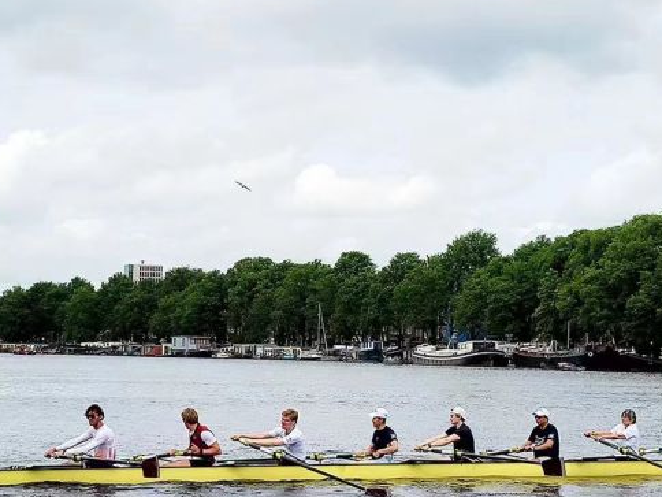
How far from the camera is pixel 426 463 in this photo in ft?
116

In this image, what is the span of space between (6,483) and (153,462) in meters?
3.67

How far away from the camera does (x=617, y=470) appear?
125 feet

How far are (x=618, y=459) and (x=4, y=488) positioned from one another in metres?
17.5

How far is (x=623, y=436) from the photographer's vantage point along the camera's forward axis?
3845 cm

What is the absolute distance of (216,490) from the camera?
34029 mm

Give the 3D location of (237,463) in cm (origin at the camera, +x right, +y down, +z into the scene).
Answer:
(-247, 566, 3412)

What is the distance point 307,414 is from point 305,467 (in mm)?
43654

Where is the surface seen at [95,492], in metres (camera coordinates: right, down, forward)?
(-6.03, 6.23, 33.10)

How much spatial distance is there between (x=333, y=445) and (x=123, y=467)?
21.2m

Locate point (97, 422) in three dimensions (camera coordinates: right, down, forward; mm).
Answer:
(-5887, 4390, 32781)

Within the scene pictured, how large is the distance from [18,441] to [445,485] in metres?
25.2

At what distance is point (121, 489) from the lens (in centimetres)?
3357

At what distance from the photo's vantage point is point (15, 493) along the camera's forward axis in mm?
32733

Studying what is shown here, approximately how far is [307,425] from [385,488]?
1292 inches

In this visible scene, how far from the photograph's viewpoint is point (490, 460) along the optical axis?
36255mm

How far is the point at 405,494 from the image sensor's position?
34.6 m

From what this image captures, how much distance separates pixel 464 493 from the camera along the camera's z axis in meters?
34.8
